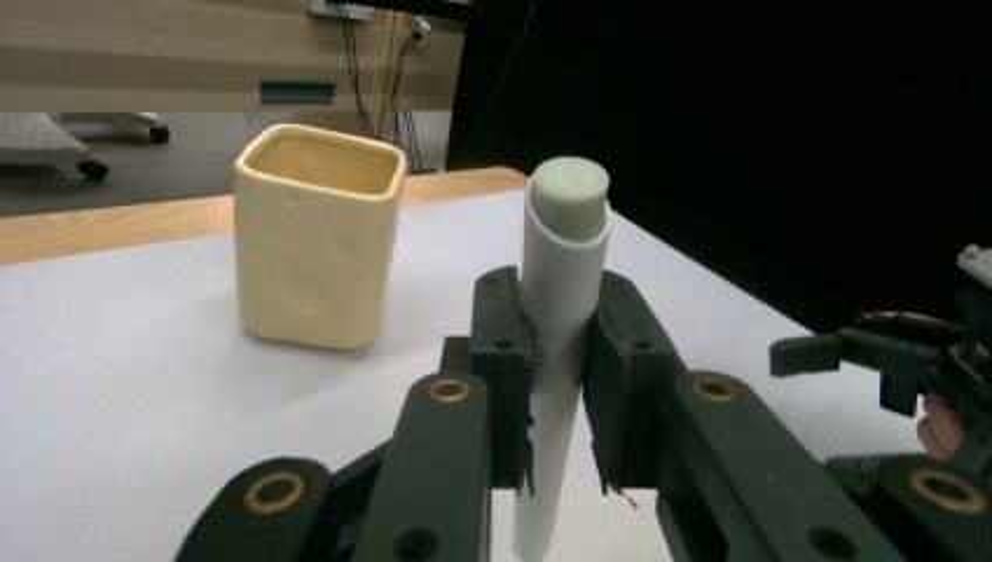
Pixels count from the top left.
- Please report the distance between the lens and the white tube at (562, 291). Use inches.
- It's about 3.4 in away.
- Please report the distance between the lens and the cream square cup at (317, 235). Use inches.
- It's about 10.2 in away.
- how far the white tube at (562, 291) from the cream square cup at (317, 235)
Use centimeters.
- 20.2 cm
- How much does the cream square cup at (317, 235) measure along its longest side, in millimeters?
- Around 129 mm, longest side.
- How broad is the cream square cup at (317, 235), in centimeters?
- roughly 8.0 cm
